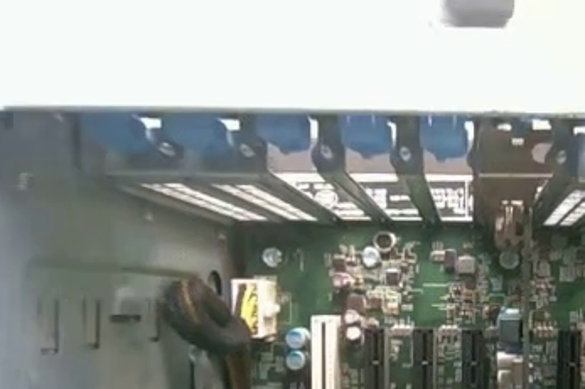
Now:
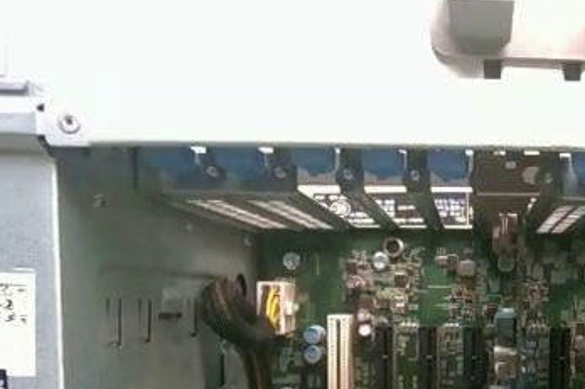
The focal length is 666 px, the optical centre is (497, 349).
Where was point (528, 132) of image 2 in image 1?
[541, 98]
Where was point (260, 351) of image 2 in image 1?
[237, 356]
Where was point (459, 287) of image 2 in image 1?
[457, 285]
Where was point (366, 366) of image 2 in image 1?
[355, 372]
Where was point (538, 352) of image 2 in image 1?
[545, 358]
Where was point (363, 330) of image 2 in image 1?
[351, 333]
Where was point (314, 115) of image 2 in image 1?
[278, 73]
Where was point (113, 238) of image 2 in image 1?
[47, 226]
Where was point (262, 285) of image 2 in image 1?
[237, 283]
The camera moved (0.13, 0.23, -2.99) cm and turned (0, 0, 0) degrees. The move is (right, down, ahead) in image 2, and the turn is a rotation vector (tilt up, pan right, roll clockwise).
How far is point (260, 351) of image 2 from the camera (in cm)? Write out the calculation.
In image 1: (237, 356)
Lens distortion: small
With the camera's turn undone = (237, 356) rotated by (0, 0, 0) degrees = (237, 356)
Shift in x = 237 - 260 = -23 px
Pixels from centre = 237 - 497 = -260 px
Depth = (focal length · move right - pixels from centre · move ahead) / shift = (666 · 0.13 - (-260) · (-2.99)) / (-23) = (86.58 - 777.4) / (-23) = -690.82 / (-23) = 30.0 cm
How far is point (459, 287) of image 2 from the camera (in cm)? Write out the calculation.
In image 1: (457, 285)
Lens distortion: small
With the camera's turn undone = (457, 285) rotated by (0, 0, 0) degrees = (457, 285)
Shift in x = 457 - 459 = -2 px, too small to triangulate
Depth by eye ≈ 31.4 cm
